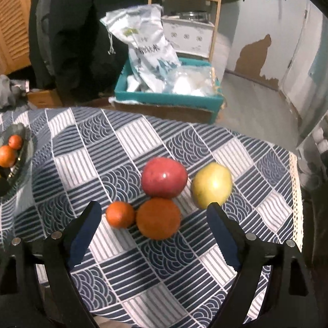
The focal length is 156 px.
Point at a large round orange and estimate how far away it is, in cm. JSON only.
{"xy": [158, 218], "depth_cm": 20.4}
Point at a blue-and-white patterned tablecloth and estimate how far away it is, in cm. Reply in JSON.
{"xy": [120, 141], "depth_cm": 32.0}
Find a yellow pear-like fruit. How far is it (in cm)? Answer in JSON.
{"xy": [211, 184], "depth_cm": 22.4}
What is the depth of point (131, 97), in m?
0.446
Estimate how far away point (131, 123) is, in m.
0.327
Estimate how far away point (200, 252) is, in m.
0.220
